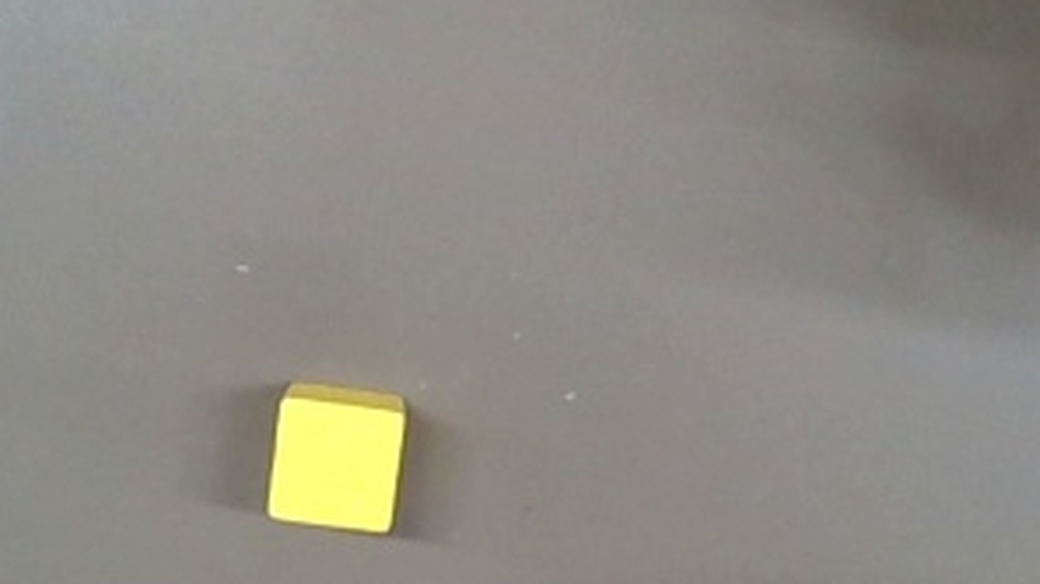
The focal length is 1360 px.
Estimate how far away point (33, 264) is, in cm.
57.4
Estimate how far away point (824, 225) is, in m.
0.589
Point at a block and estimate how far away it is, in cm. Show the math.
Position in the image: (337, 463)
Edges: (328, 529), (346, 391)
Span in the image = √((346 − 328)² + (529 − 391)²) = 139 px
Actual span ≈ 5.6 cm
Distance = focal length × actual span ÷ span in the image = 1360 × 5.6 ÷ 139 = 54.8 cm
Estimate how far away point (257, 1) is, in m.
0.567
